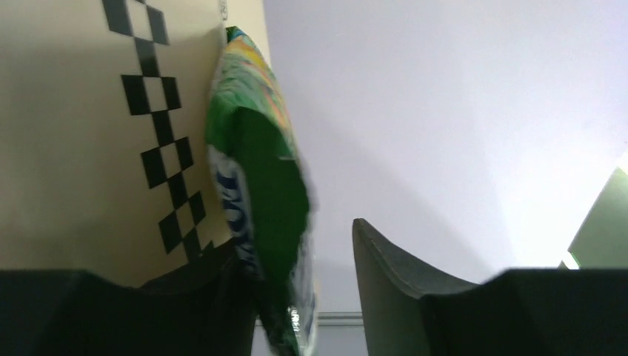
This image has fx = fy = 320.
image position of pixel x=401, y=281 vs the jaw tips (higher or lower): Lower.
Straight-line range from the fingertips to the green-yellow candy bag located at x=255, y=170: 68 mm.
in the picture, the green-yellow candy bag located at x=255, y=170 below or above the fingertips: Above.
